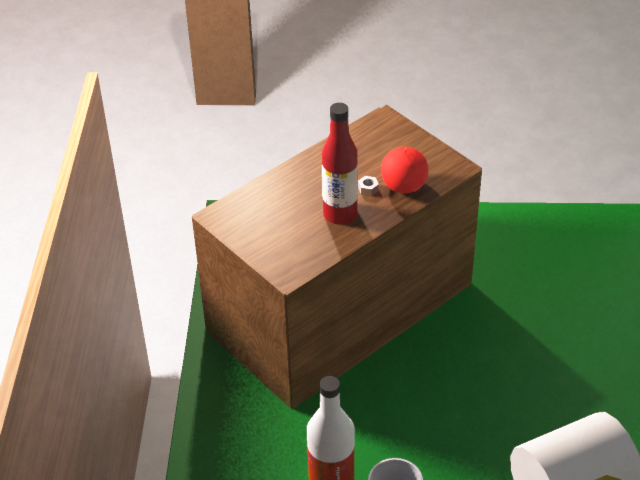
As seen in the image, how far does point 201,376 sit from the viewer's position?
2.31 meters

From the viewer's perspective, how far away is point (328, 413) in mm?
1928

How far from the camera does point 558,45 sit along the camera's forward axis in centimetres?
405.8

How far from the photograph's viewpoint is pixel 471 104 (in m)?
3.85

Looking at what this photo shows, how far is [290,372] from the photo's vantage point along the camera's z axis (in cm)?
217.7

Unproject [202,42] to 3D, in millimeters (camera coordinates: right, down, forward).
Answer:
(-349, -586, 3701)

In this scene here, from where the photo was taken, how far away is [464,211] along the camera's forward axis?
2.29 meters

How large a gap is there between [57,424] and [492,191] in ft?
5.76

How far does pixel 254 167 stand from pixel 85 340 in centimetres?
137.8

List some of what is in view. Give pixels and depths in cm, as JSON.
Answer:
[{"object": "bottle", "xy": [331, 437], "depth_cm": 194.7}]

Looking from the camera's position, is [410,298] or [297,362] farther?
[410,298]

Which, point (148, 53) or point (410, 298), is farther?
point (148, 53)

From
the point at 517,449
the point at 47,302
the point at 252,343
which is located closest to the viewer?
the point at 517,449

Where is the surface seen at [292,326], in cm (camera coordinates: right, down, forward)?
(-4.6, 14.6, 210.0)

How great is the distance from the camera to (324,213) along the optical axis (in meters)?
2.16

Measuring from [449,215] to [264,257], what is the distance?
37.1 cm

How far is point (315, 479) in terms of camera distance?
2.03 meters

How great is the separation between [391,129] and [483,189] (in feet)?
4.18
